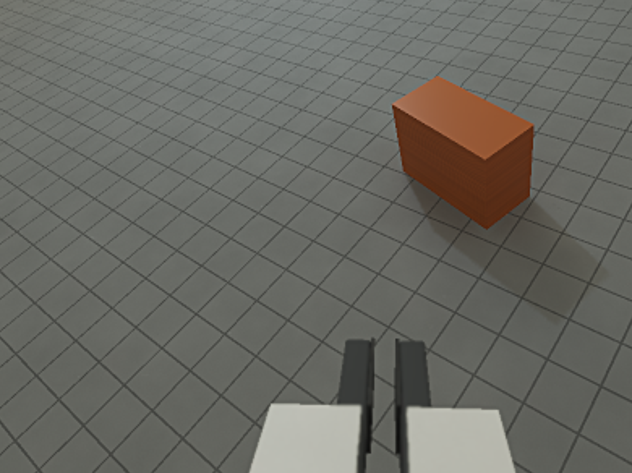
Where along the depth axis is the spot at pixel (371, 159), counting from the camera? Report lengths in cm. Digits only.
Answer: 45.5
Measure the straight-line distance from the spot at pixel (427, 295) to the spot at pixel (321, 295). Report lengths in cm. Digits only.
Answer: 7.3
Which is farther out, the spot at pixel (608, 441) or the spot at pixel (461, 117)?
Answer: spot at pixel (461, 117)
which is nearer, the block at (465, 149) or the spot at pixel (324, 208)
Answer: block at (465, 149)
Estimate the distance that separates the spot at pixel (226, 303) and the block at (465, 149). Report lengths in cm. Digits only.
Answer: 19.9
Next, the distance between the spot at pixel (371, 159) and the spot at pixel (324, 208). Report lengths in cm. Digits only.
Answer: 6.5
